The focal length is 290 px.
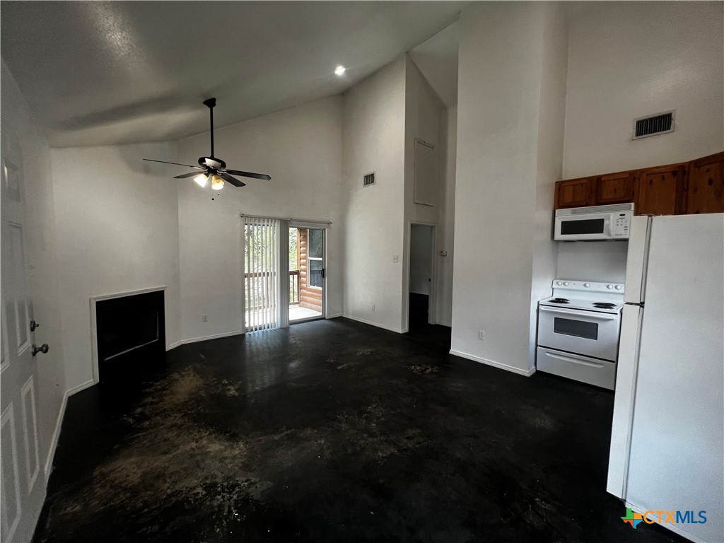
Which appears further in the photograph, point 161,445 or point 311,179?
point 311,179

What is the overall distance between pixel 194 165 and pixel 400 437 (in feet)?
15.3

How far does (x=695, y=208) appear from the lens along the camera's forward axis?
2.75 m

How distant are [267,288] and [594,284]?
5.08 m

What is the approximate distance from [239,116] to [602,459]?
18.0ft

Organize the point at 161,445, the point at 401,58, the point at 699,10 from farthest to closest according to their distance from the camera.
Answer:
the point at 401,58, the point at 699,10, the point at 161,445

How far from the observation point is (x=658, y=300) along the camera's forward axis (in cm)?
165

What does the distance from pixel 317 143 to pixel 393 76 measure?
1.88 meters

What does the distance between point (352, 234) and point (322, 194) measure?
1.05m

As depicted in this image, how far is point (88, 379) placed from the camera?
3.26 meters

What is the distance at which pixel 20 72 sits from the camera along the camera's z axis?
147 cm

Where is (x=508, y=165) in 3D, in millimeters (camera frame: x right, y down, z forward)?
(1783, -1300, 3547)

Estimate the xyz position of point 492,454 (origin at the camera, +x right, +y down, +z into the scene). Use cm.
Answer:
(99, 139, 221)

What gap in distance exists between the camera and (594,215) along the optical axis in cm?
337

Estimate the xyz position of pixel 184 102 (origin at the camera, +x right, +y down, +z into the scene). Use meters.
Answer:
(-1.70, -1.62, 2.78)

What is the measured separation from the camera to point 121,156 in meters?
3.51

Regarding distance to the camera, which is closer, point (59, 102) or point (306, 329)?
point (59, 102)

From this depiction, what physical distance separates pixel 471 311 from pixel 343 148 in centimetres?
445

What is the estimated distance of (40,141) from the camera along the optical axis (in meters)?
2.30

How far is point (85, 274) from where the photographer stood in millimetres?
3230

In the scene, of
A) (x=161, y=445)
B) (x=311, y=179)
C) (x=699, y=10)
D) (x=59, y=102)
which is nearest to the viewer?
(x=59, y=102)

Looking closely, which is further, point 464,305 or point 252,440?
point 464,305

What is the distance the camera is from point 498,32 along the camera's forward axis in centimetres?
356
